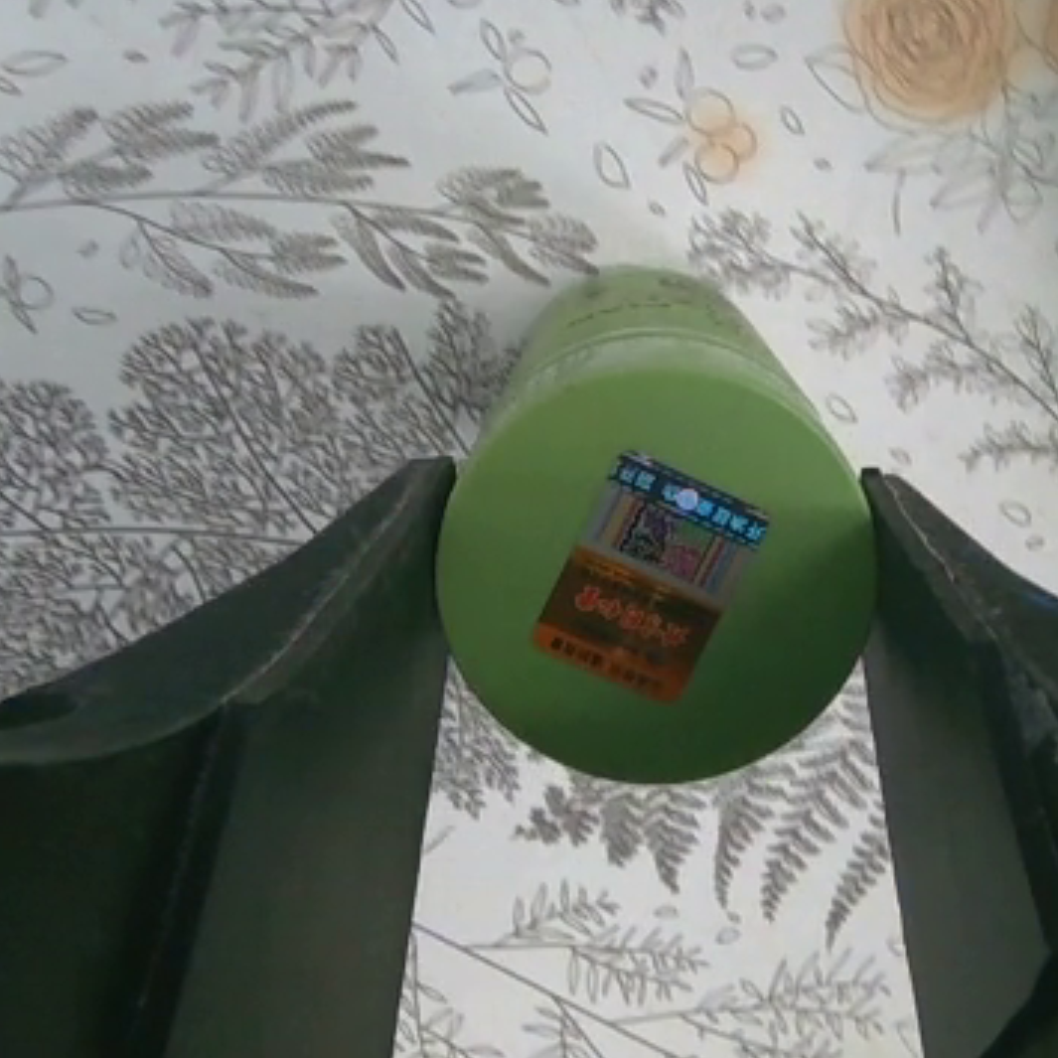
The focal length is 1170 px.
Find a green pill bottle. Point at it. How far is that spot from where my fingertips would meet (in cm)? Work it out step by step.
Where the fingertips would meet: pixel (660, 501), depth ≈ 14.9 cm
Green pill bottle: pixel (657, 529), depth ≈ 12.9 cm
Ahead = object depth - fingertip depth = 12.9 - 14.9 = -2.0 cm
Right of the fingertips ≈ 0.0 cm
Down from the fingertips ≈ 0.1 cm
Straight-line distance = sqrt(ahead^2 + right^2 + down^2) = sqrt((-2.0)^2 + 0.0^2 + 0.1^2) = 2.0 cm
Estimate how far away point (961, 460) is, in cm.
26.0
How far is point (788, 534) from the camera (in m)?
0.130
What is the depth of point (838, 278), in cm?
24.6
